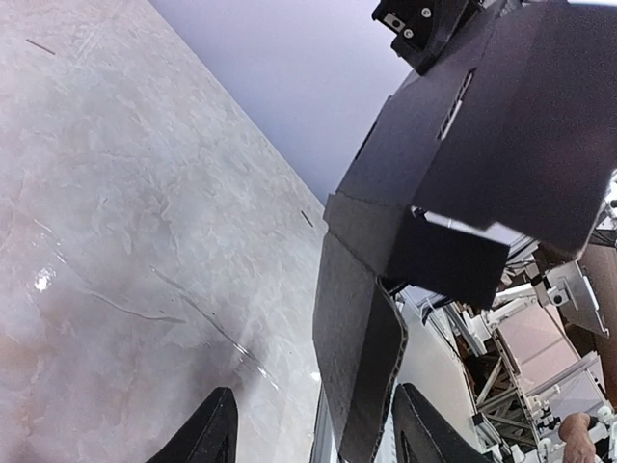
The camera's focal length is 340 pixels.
- sensor-to-surface at (219, 193) distance: 14.1 inches
- depth order the surface at (81, 241) vs the surface at (72, 430) - farther: the surface at (81, 241)
- line length the surface at (219, 193) to the surface at (308, 85): 14.7 inches
- measured depth of the surface at (172, 122): 14.0 inches
- depth margin the surface at (215, 26) over the surface at (48, 353): 18.4 inches
- estimated 3D distance, the surface at (172, 122) to the surface at (215, 26): 14.9 inches
- the surface at (81, 241) / the surface at (48, 353) distance: 3.0 inches
- the surface at (308, 85) distance to camera: 24.5 inches
